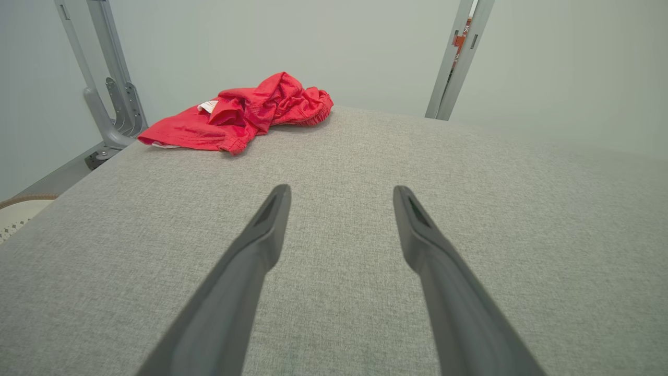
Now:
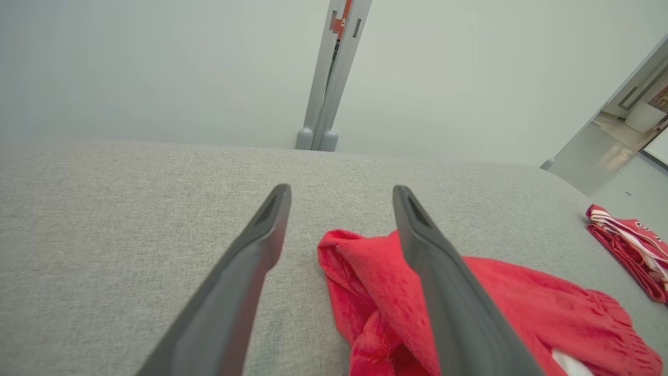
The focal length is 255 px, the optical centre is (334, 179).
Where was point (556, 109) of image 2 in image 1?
out of view
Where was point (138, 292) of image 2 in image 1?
[356, 140]
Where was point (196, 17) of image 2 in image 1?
[360, 42]
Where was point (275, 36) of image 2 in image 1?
[410, 51]
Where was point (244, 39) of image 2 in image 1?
[388, 54]
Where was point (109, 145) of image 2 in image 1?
hidden
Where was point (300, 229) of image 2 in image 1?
[433, 137]
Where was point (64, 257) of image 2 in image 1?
[321, 127]
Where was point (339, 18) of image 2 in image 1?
[460, 35]
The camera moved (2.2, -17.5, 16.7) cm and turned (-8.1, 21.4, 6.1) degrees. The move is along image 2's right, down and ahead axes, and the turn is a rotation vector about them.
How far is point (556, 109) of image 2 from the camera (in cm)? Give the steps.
Match in image 1: out of view, so can't triangulate
Depth by eye ≈ 82.1 cm
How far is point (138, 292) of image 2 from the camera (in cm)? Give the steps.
Match in image 1: (356, 140)
Lens distortion: too large to triangulate
Depth by eye ≈ 16.3 cm
